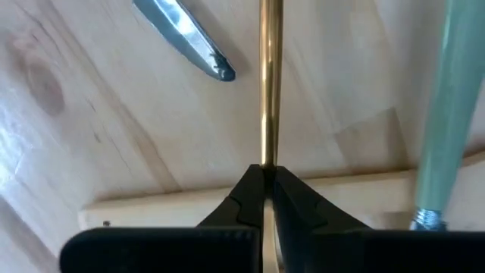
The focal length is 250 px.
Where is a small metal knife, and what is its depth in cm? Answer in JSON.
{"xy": [186, 38], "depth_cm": 10.8}
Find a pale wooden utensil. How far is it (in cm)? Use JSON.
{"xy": [152, 212], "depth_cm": 13.4}
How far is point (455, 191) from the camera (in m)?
0.12
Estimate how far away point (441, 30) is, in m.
0.10
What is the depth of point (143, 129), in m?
0.12
